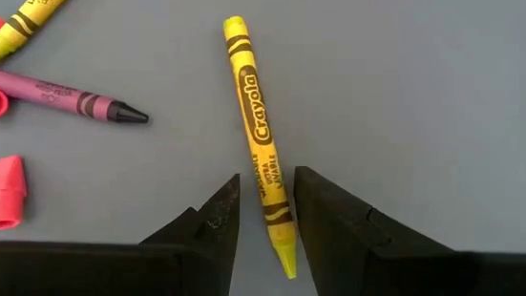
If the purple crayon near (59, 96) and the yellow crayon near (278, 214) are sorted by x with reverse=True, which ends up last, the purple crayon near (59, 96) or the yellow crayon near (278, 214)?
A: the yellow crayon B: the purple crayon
B
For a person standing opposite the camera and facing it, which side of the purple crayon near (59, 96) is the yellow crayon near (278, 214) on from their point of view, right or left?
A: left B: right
A
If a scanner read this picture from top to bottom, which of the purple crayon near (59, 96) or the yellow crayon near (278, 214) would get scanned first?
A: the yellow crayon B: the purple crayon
B
